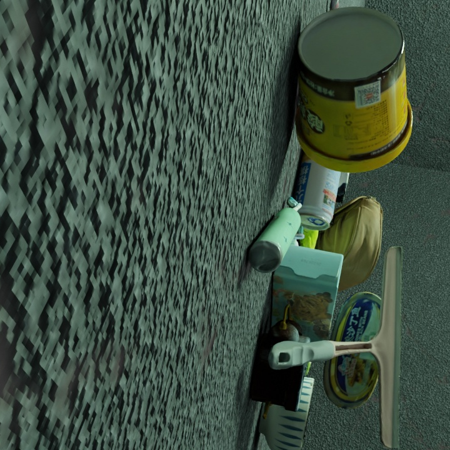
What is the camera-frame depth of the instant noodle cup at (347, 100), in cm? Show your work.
Edges: (353, 7), (353, 172)
Actual size parallel to the image plane ~ 15.6 cm
Size in pixels = 172 - 7 = 165 px
Focal length ~ 570 px
Depth = focal length * actual size / size in pixels = 570 * 15.6 / 165 = 53.9 cm
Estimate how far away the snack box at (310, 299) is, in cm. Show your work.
Edges: (326, 252), (310, 341)
Actual size parallel to the image plane ~ 11.1 cm
Size in pixels = sqrt((326 - 310)**2 + (341 - 252)**2) = 90 px
Depth = focal length * actual size / size in pixels = 570 * 11.1 / 90 = 70.3 cm
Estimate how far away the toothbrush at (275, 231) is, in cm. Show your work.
Edges: (301, 204), (254, 269)
Actual size parallel to the image plane ~ 7.5 cm
Size in pixels = sqrt((301 - 254)**2 + (269 - 204)**2) = 80 px
Depth = focal length * actual size / size in pixels = 570 * 7.5 / 80 = 53.4 cm
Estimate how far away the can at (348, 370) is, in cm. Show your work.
Edges: (354, 293), (348, 408)
Actual size parallel to the image plane ~ 14.7 cm
Size in pixels = sqrt((354 - 348)**2 + (408 - 293)**2) = 115 px
Depth = focal length * actual size / size in pixels = 570 * 14.7 / 115 = 72.9 cm
